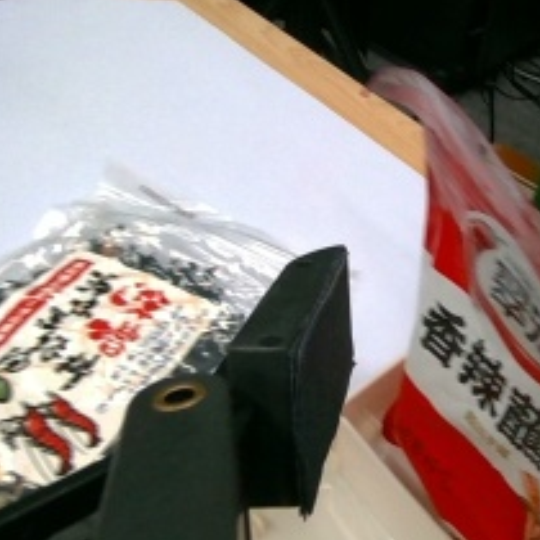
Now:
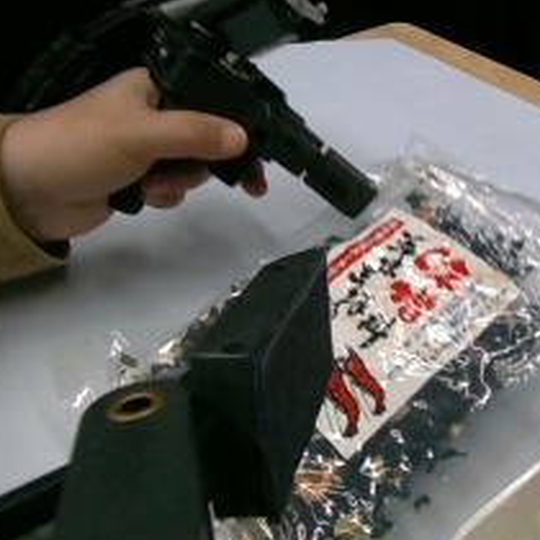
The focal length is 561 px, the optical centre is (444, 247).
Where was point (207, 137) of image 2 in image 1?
out of view
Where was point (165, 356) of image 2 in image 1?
out of view
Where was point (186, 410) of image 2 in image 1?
on the gripper
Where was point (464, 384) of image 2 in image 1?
hidden
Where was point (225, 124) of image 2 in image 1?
out of view
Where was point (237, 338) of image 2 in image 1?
on the gripper
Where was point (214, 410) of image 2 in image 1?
on the gripper
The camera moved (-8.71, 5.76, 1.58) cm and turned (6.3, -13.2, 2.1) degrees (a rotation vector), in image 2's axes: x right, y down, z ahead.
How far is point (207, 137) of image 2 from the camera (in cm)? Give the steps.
Same point in image 1: out of view, so can't triangulate
Depth by eye ≈ 28.8 cm
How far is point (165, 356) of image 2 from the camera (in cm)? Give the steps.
Same point in image 1: out of view, so can't triangulate
Depth by eye ≈ 31.0 cm
